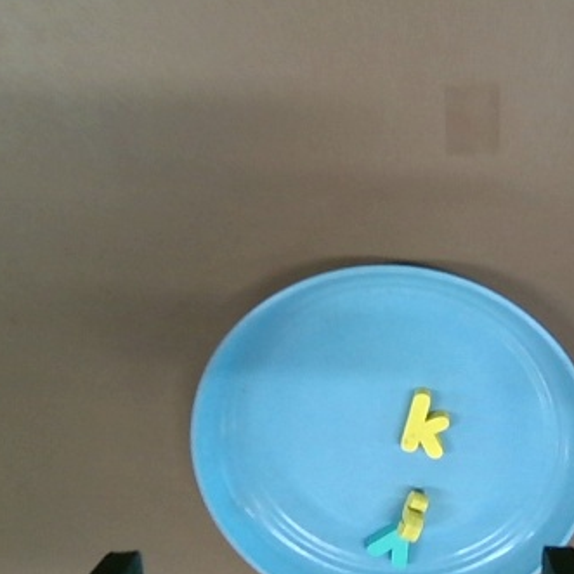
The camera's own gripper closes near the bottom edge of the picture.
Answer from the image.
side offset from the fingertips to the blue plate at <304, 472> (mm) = left by 35
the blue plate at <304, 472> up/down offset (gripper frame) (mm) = down by 42
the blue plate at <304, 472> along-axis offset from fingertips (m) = 0.19
